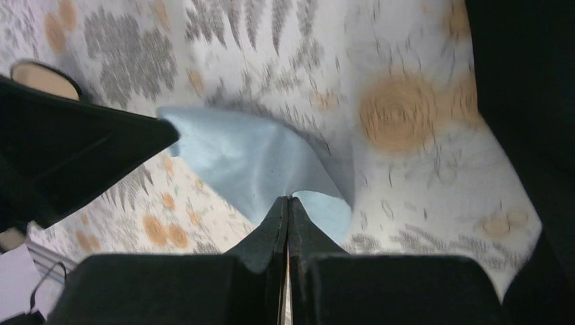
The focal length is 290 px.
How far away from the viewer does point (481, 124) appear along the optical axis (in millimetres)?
141

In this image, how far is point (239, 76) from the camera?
0.206m

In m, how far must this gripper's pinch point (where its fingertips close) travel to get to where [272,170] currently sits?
0.046

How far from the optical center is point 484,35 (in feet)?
0.417

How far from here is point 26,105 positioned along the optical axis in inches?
5.48

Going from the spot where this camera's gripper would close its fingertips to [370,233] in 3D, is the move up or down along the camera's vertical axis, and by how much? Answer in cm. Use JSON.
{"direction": "down", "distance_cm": 2.6}

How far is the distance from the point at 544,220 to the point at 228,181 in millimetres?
174

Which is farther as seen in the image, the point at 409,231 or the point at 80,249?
the point at 80,249

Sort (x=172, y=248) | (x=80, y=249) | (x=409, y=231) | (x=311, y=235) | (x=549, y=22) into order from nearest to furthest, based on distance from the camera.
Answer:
(x=311, y=235) < (x=549, y=22) < (x=409, y=231) < (x=172, y=248) < (x=80, y=249)

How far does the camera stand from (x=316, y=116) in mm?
185

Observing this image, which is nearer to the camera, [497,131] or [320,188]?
[497,131]

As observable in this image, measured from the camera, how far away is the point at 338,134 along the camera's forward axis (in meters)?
0.181

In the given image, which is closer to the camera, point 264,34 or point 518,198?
point 518,198

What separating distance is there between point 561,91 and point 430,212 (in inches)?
3.19

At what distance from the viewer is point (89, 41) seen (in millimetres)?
285

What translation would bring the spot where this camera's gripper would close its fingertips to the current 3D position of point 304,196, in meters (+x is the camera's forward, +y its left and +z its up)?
(0.036, -0.009, -0.001)

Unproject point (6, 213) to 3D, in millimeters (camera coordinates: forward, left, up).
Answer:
(131, 128, -22)

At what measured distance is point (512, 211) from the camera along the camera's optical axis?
0.145 metres

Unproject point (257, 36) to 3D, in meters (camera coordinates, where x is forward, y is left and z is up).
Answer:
(0.189, 0.021, 0.084)

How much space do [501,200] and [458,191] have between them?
0.020 meters

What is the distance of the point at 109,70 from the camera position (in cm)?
28.2

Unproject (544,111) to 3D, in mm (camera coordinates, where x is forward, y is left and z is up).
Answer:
(121, -106, 23)

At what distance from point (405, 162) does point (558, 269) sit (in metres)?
0.085

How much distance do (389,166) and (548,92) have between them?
0.252 feet

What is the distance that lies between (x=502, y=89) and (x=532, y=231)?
7.3 cm

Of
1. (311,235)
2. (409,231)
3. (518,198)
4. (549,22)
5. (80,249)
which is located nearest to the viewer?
(311,235)

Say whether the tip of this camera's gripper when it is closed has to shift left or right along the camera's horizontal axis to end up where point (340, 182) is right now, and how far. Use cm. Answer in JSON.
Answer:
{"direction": "right", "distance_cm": 3.3}
